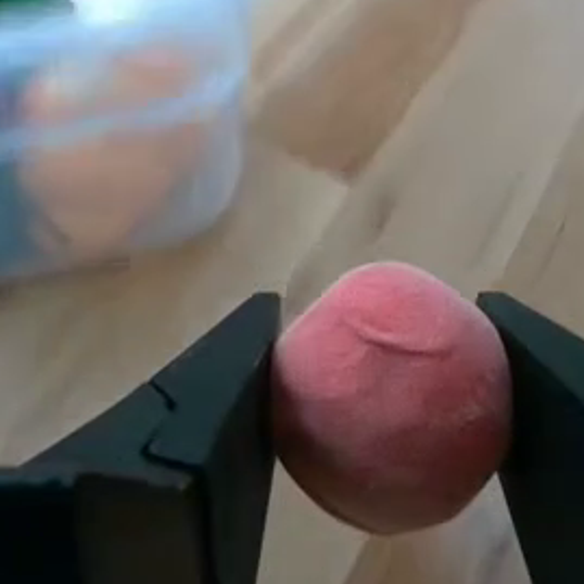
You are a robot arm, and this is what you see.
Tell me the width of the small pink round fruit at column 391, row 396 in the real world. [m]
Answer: 0.031 m
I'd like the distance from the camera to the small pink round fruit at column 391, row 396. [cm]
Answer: 7.9 cm
